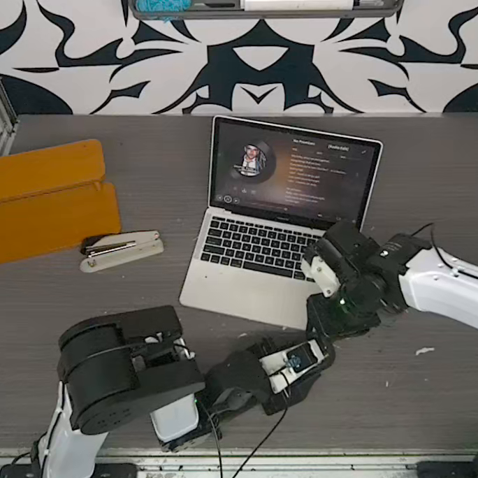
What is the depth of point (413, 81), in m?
1.19
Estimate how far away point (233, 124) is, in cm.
94.7
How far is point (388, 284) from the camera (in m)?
0.62
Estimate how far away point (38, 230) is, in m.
1.01
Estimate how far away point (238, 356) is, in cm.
70.6
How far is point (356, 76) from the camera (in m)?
1.19
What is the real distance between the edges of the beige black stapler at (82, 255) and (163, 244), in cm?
14.8
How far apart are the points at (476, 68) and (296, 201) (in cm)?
53.2
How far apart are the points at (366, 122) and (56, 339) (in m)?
0.91
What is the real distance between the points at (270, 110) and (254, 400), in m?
0.67
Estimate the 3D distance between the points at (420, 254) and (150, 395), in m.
0.34
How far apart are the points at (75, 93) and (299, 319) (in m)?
0.70
